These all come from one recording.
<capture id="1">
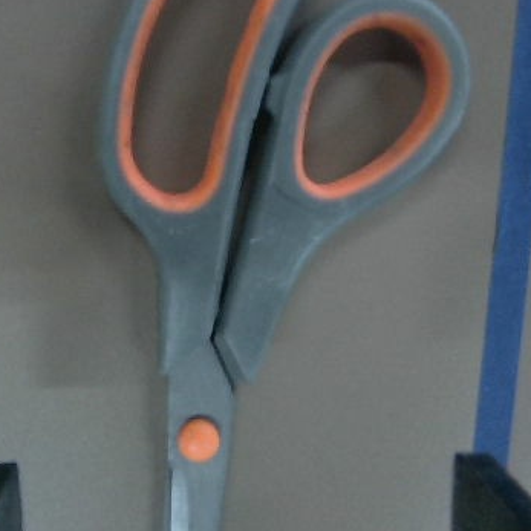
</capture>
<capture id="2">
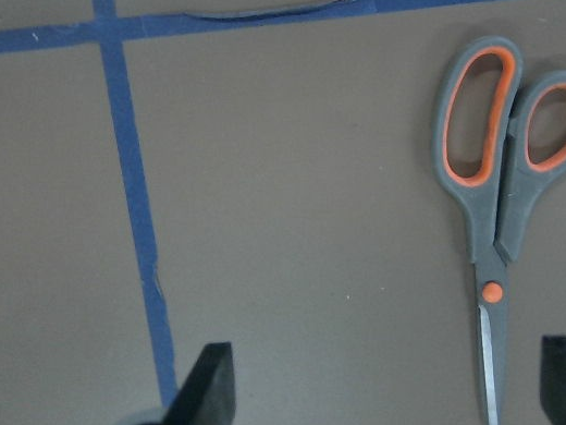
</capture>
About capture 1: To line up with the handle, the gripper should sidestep left.
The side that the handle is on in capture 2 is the right.
